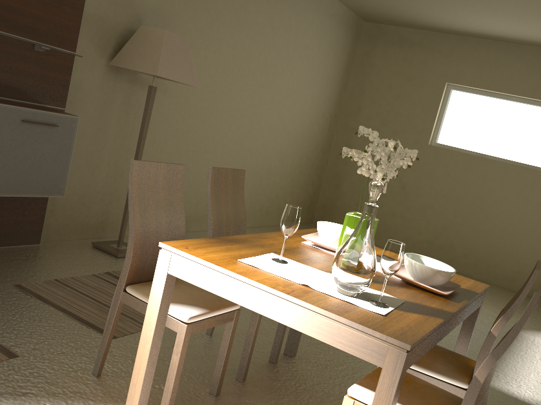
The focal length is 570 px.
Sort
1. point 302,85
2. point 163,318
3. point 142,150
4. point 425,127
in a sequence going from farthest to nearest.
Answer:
point 425,127, point 302,85, point 142,150, point 163,318

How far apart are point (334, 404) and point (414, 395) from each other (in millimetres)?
938

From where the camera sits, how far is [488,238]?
7.28 metres

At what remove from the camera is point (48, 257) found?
4138 millimetres

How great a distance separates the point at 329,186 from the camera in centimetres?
840

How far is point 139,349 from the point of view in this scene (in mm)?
2213

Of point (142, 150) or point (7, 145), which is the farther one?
point (142, 150)

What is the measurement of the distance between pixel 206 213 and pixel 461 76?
12.7 ft

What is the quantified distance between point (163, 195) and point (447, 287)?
1.37 meters

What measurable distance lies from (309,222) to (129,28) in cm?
453

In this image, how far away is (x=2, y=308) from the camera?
3.13m

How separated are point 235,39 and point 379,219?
11.4 feet

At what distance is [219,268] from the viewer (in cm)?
202

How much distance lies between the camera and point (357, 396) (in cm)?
202

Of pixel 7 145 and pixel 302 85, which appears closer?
pixel 7 145

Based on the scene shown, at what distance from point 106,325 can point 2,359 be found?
48 centimetres

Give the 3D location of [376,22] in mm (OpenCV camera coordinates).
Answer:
(1477, -2506, 7970)

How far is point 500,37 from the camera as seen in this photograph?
7.02 meters

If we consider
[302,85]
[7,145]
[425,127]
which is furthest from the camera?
[425,127]

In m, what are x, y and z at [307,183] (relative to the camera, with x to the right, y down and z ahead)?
(0.52, -0.27, 8.03)

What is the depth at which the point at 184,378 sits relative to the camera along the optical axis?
2831mm

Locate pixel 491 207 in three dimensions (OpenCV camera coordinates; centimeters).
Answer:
(284, 7, 726)

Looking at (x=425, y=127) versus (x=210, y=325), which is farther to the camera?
(x=425, y=127)
